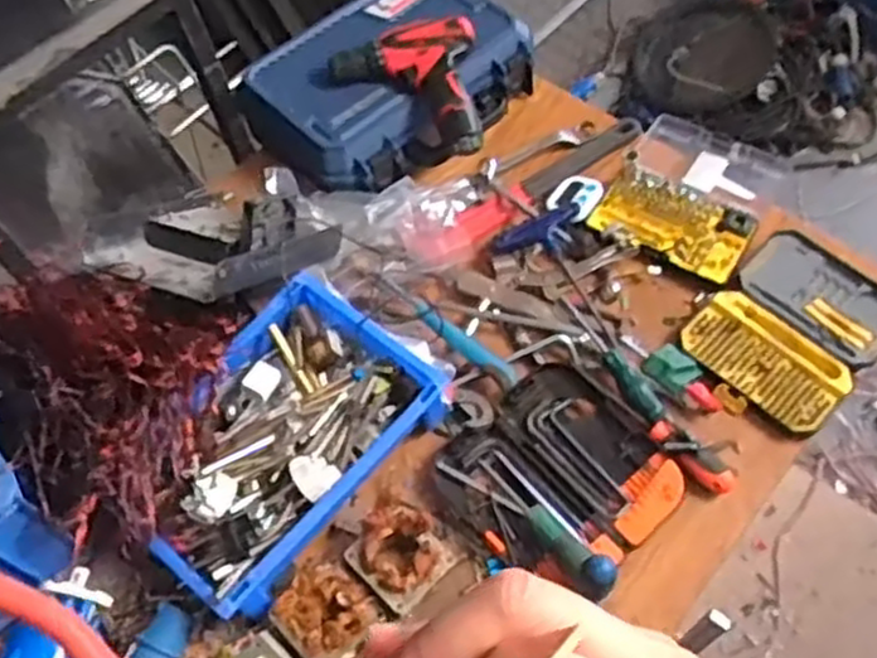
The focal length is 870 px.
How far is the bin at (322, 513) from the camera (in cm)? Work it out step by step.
Opposite edges: (384, 328), (164, 567)
Real size ≈ 33.5 cm
Size in pixels = √((384 − 164)² + (567 − 328)²) = 325 px
Distance from the camera = focal length × real size / size in pixels = 870 × 33.5 / 325 = 89.7 cm
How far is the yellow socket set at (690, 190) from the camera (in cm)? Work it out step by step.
Opposite edges: (640, 136), (793, 205)
Real size ≈ 21.3 cm
Size in pixels = √((793 − 640)² + (205 − 136)²) = 168 px
Distance from the camera = focal length × real size / size in pixels = 870 × 21.3 / 168 = 110.3 cm
